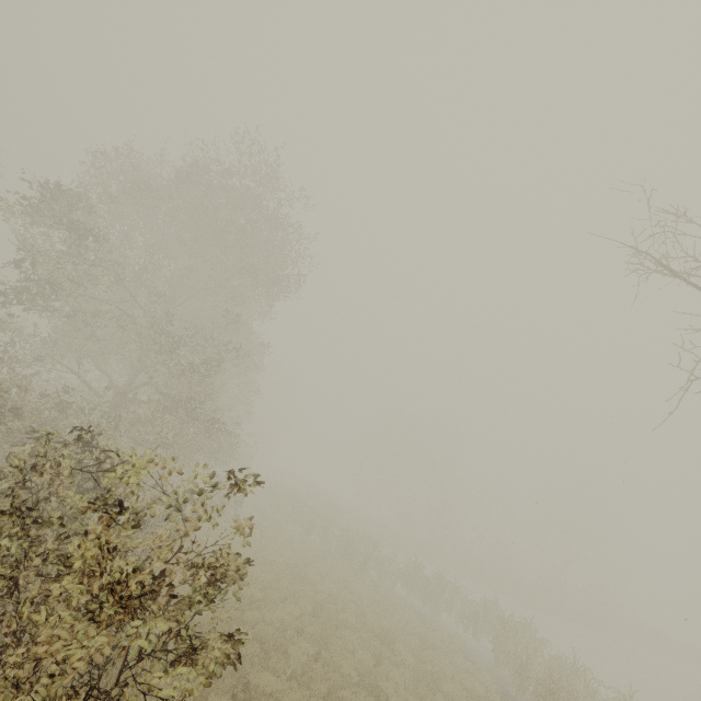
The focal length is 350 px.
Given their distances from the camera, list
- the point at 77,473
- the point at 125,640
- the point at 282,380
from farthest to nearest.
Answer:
the point at 282,380 → the point at 77,473 → the point at 125,640

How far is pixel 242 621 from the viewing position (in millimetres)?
9875

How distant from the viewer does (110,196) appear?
1499 cm

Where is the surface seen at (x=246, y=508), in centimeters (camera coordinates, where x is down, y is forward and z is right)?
(1003, 2222, -656)

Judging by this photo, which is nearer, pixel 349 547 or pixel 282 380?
pixel 349 547

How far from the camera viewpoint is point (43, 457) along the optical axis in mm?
3963

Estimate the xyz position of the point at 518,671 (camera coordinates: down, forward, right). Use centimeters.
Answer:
(1137, 1240, 595)

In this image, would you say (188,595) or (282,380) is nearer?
(188,595)

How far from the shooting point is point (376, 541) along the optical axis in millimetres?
22375

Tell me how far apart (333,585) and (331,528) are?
9.26m

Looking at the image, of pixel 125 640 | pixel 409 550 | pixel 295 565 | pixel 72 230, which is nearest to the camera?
pixel 125 640

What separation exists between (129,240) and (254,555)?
1681cm

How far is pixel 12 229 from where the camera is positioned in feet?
50.8

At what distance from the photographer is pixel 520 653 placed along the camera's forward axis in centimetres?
1248

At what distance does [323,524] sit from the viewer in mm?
22844

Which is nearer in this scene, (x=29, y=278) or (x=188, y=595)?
(x=188, y=595)

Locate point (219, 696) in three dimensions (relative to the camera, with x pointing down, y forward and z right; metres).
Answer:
(6.19, 6.28, -2.35)

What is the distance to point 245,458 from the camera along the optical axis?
31.8 m

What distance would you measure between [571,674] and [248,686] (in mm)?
12455

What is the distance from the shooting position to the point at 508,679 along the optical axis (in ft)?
44.3
